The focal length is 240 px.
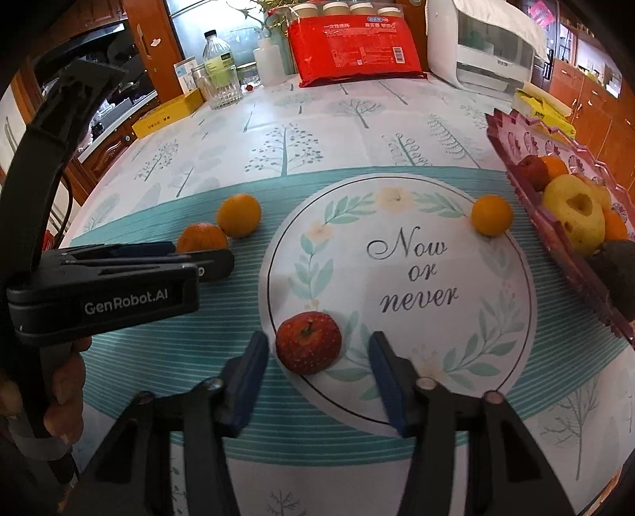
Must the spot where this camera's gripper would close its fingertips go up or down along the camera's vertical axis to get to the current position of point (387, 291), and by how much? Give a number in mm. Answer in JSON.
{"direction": "up", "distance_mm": 25}

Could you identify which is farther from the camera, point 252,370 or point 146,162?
point 146,162

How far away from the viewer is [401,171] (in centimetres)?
20.4

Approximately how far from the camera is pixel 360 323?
137 mm

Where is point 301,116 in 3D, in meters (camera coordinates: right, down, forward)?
(-0.025, -0.226, 0.296)

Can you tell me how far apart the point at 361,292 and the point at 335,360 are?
44 millimetres

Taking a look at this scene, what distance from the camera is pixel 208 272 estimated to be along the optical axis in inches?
5.16

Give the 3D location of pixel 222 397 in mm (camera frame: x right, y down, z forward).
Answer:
(-34, 44, 73)

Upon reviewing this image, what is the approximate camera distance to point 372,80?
0.380 meters

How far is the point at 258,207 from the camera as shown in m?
0.172

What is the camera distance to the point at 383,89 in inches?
13.57

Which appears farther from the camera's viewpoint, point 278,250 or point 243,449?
point 278,250

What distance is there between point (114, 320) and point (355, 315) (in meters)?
0.122

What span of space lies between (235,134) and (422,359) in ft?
1.149

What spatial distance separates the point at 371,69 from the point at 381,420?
55.7 cm

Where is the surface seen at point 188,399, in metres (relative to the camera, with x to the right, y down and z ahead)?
(-0.044, 0.043, 0.066)

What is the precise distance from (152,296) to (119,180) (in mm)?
434

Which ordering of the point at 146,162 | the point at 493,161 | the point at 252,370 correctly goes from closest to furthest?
1. the point at 252,370
2. the point at 493,161
3. the point at 146,162

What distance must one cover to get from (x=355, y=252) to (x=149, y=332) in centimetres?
16.6

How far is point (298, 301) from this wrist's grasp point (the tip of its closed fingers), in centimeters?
3.1

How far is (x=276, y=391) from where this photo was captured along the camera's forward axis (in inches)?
4.82

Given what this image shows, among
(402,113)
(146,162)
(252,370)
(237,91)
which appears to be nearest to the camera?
(252,370)

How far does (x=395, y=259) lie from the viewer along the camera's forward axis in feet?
0.512

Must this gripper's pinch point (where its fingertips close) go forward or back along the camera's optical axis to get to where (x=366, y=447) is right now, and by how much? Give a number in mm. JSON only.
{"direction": "back", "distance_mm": 29}

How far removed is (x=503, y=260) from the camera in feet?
0.472

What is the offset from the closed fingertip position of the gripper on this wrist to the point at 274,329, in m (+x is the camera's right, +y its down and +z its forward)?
(-0.027, -0.003, 0.013)

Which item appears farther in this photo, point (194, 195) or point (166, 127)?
point (166, 127)
